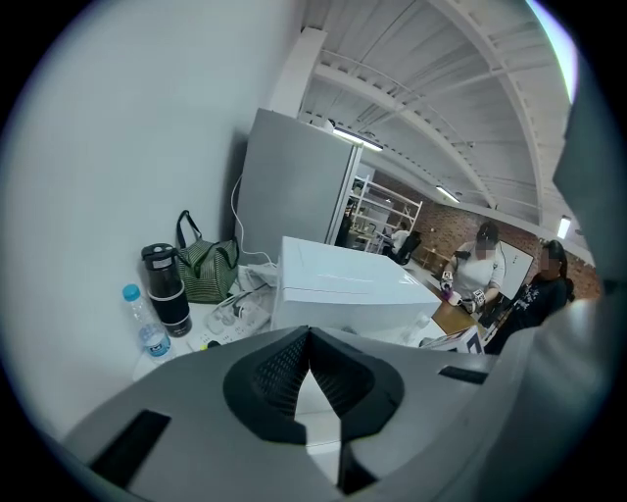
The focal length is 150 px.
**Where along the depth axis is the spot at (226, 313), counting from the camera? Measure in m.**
Looks like 0.391 m.

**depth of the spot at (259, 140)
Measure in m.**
Maybe 0.567 m.

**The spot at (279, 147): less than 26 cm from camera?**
No.

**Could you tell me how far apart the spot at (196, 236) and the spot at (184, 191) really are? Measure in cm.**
About 17.5 cm apart.

